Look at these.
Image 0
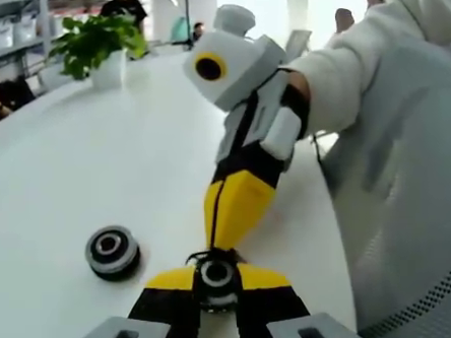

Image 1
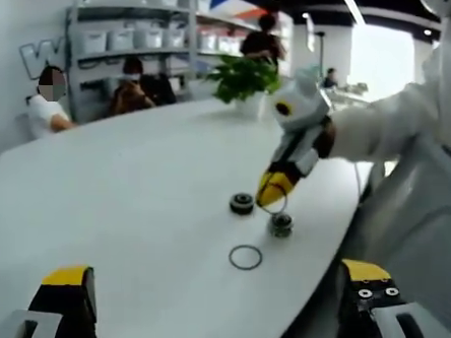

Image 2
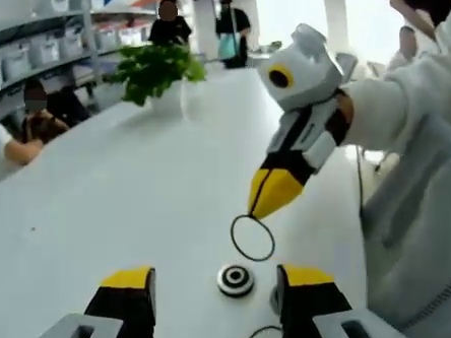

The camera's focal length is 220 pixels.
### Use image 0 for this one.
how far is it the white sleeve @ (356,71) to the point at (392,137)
8.3 cm.

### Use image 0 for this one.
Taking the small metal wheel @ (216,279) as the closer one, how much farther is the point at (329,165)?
12.8 cm.

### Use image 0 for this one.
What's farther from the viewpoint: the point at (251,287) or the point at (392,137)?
The point at (392,137).

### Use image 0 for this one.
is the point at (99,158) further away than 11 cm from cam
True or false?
True.

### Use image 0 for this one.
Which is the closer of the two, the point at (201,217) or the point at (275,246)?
The point at (275,246).

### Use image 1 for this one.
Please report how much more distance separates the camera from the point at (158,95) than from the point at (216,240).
164.0 cm.

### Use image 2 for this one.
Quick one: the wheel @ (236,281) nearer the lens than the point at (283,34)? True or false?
True.

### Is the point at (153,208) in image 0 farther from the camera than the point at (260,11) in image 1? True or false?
False.

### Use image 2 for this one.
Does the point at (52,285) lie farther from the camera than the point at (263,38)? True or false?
False.

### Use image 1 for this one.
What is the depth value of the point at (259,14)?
349.0 cm.

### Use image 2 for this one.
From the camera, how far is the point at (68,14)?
129.4 cm.

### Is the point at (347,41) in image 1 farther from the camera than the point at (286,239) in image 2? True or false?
True.

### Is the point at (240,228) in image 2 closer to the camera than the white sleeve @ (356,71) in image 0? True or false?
False.

